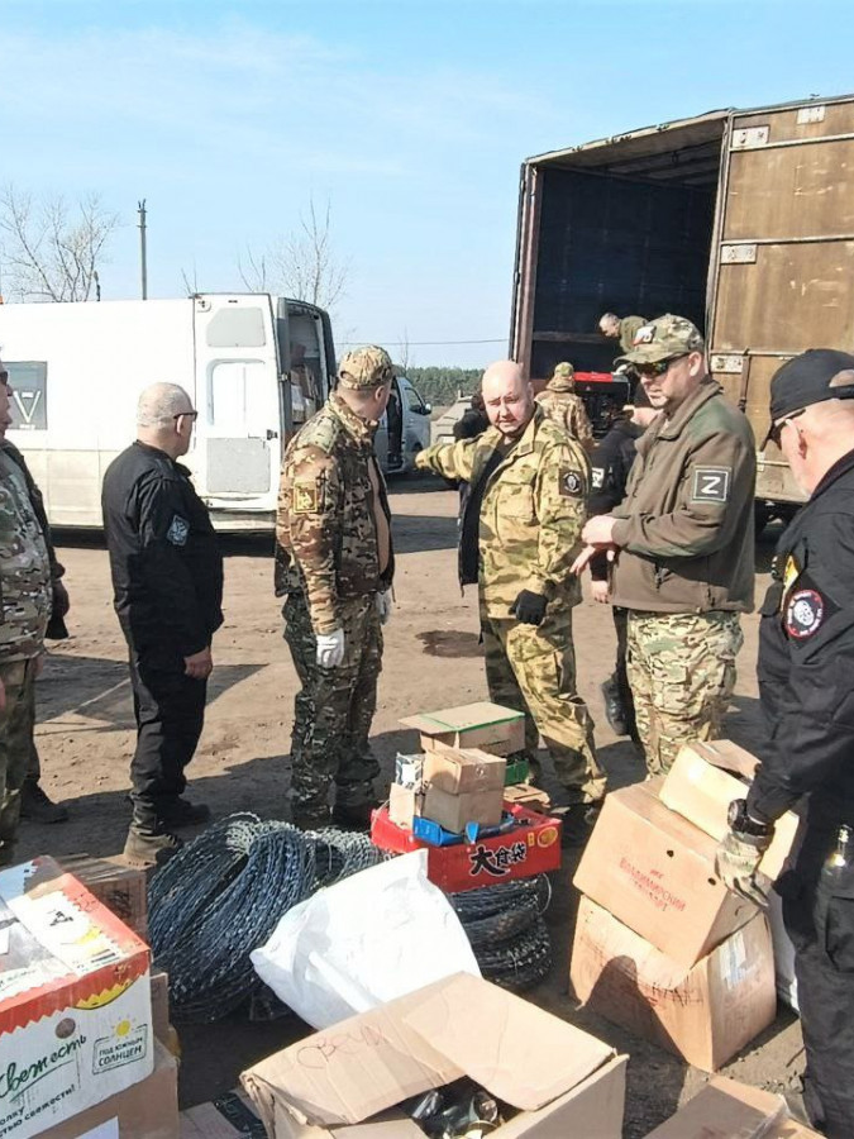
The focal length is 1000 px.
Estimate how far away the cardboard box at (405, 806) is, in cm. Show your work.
Edge pixels: (405, 787), (405, 829)
True size ≈ 14.0 cm
Size in the image = 829 - 787 = 42 px
Depth = focal length * true size / size in the image = 1000 * 14.0 / 42 = 333.3 cm
